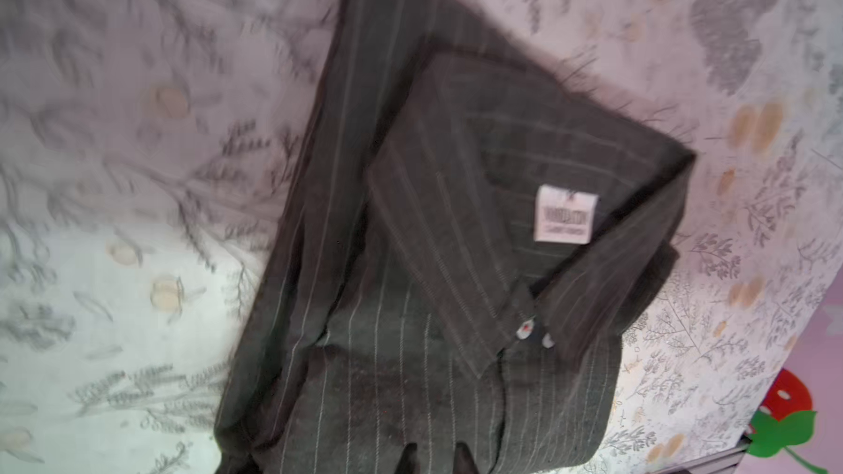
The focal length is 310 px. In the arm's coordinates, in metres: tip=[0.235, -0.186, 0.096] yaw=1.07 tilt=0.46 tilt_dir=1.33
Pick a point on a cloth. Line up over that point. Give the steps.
Cloth: pixel (383, 355)
Where the gripper would land: (382, 359)
Error right in the picture ≈ 0.001 m
Error up in the picture ≈ 0.002 m
Picture right, in the arm's axes = (cos(yaw), sin(yaw)) = (cos(1.07), sin(1.07)) = (0.480, 0.877)
Picture up, in the arm's axes = (-sin(yaw), cos(yaw)) = (-0.877, 0.480)
Move = error right × picture right + error up × picture up = 0.001 × (0.480, 0.877) + 0.002 × (-0.877, 0.480) = (-0.001, 0.002) m
Target = tip + move = (0.235, -0.186) + (-0.001, 0.002) = (0.234, -0.184) m
Length of the move = √((-0.001)² + 0.002²) = 0.002 m
Lined up to begin with (within 0.02 m)? 0.002 < 0.02, so yes
